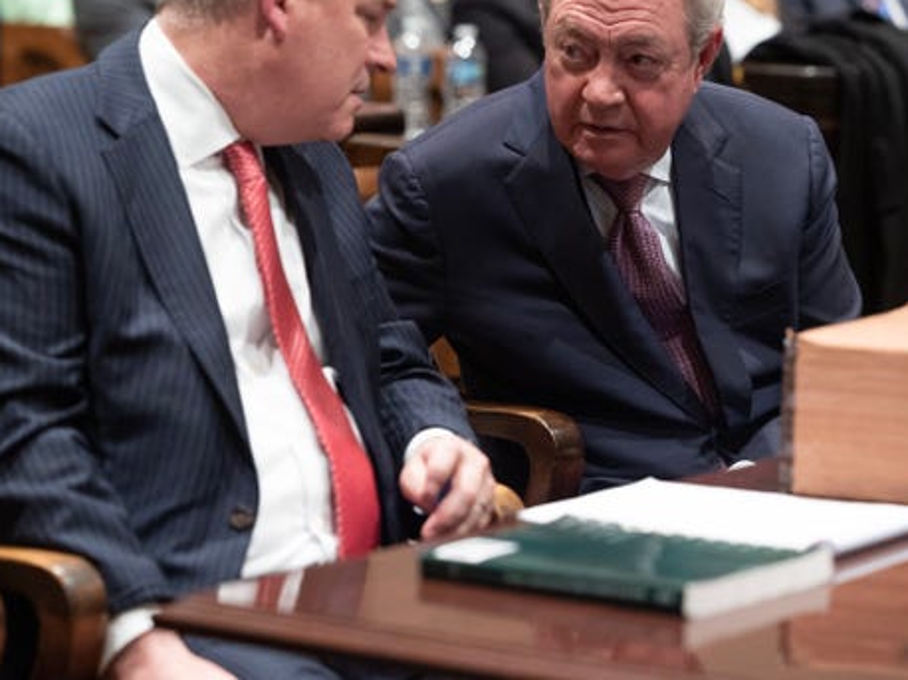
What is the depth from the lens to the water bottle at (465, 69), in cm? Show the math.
Opposite edges: (464, 23), (464, 107)
True size parallel to the image plane ≈ 19.9 cm
Size in the image = 107 - 23 = 84 px
Focal length ≈ 2500 px
Depth = focal length · true size / size in the image = 2500 · 19.9 / 84 = 592.3 cm
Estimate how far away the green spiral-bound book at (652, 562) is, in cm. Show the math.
Opposite edges: (431, 546), (810, 588)
True size parallel to the image plane ≈ 30.2 cm
Size in the image = √((810 - 431)² + (588 - 546)²) = 381 px
Depth = focal length · true size / size in the image = 2500 · 30.2 / 381 = 198.2 cm
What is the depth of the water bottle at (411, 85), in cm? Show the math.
Opposite edges: (414, 15), (411, 138)
True size parallel to the image plane ≈ 28.9 cm
Size in the image = √((414 - 411)² + (138 - 15)²) = 123 px
Depth = focal length · true size / size in the image = 2500 · 28.9 / 123 = 587.4 cm
